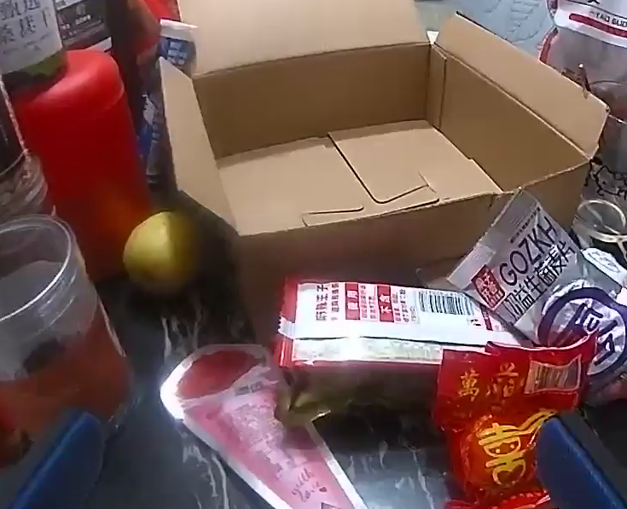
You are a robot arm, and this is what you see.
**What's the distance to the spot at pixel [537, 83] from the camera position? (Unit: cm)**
35.5 cm

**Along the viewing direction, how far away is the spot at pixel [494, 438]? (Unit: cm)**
22.3 cm

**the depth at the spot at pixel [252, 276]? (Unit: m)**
0.281 m

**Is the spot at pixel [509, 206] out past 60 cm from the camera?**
no

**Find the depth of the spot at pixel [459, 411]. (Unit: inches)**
9.1 in

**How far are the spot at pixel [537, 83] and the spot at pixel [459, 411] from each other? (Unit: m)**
0.258 m

